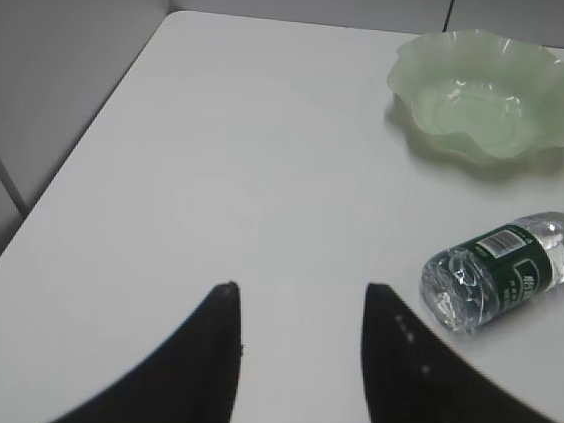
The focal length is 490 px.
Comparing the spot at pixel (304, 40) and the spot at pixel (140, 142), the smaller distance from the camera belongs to the spot at pixel (140, 142).
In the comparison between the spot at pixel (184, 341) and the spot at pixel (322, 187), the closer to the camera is the spot at pixel (184, 341).
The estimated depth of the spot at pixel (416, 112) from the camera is 523 millimetres.
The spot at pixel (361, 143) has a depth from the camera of 530 millimetres.
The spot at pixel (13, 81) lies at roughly 434 millimetres from the camera.
